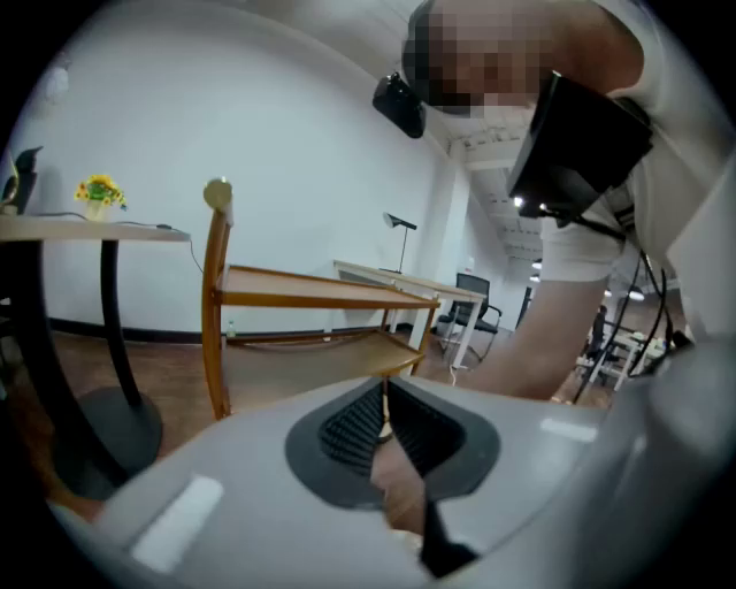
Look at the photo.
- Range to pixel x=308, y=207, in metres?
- 1.15 m
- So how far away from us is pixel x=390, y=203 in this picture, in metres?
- 1.61 m
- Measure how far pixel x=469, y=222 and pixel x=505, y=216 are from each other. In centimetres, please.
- 174 cm
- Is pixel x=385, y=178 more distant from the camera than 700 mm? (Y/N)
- Y
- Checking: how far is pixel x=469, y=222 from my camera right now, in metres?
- 2.89 m
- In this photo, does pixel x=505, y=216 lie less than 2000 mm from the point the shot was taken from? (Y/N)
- N
